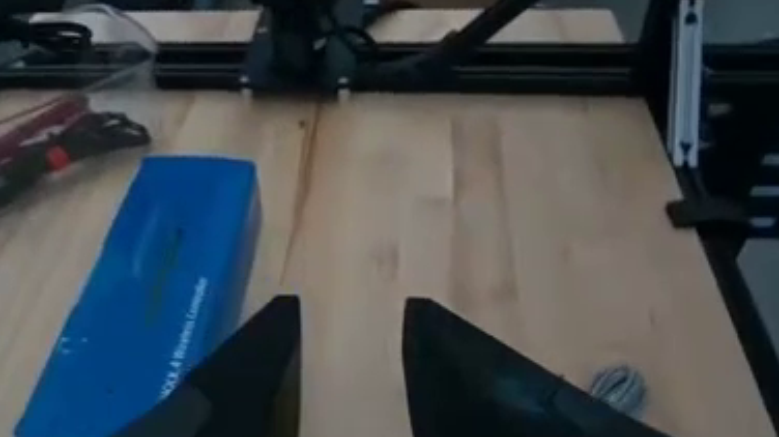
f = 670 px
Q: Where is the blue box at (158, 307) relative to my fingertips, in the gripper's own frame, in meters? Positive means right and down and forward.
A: -0.073, 0.083, 0.168
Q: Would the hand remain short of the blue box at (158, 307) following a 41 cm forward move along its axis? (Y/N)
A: N
